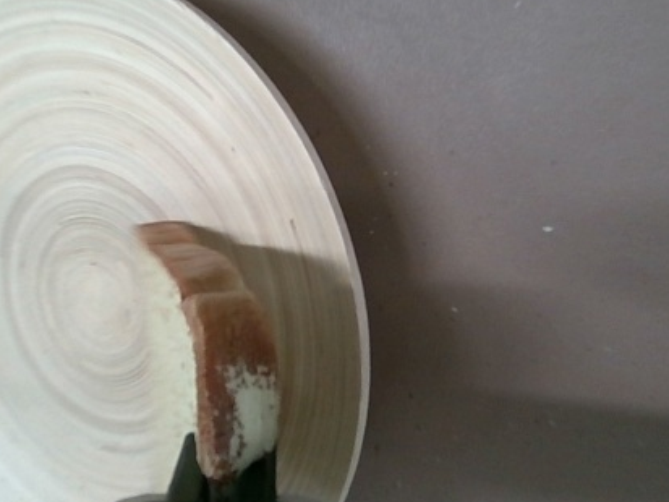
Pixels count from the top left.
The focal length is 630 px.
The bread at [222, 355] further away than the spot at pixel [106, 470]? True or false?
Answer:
false
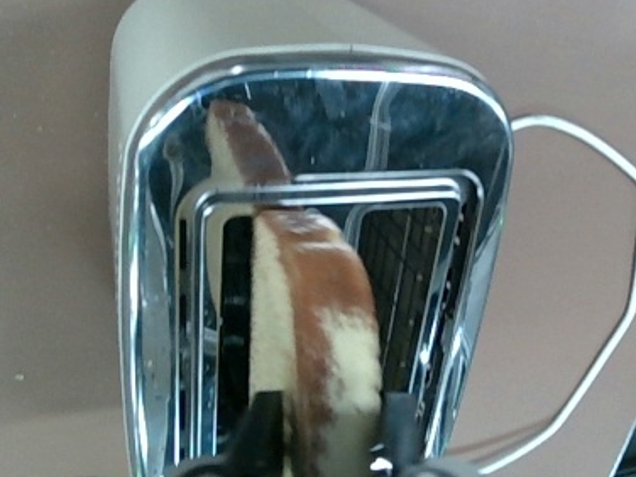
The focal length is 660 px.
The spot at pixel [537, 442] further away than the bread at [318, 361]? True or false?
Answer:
true
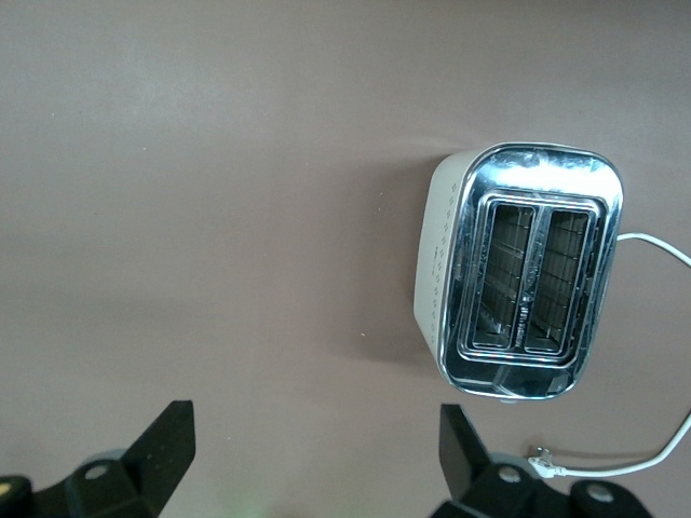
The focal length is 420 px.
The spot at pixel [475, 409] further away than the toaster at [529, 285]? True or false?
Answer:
true
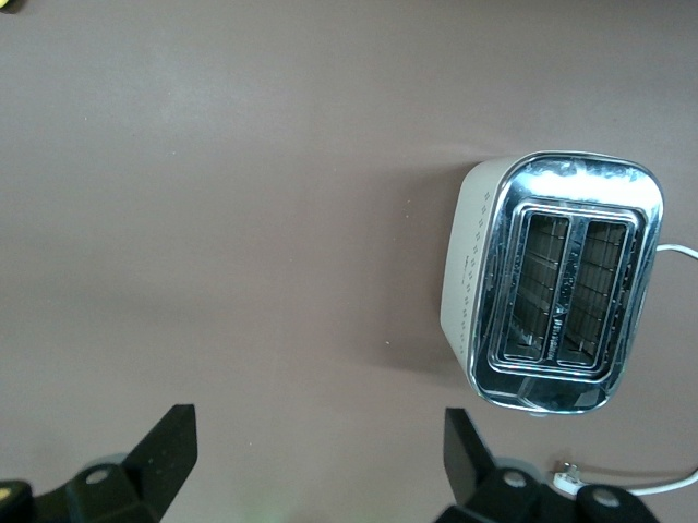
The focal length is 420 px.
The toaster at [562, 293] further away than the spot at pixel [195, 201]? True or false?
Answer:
false
